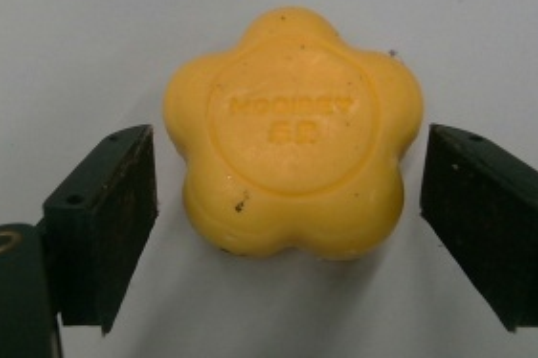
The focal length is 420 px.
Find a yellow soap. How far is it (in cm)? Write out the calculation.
Pixel: (293, 108)
Edges: (168, 127), (413, 138)
Size in the image = √((413 - 168)² + (138 - 127)²) = 245 px
Actual size ≈ 5.8 cm
Depth = focal length × actual size / size in the image = 420 × 5.8 / 245 = 9.9 cm
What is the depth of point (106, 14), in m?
0.15
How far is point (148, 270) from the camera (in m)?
0.12
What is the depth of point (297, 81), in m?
0.10
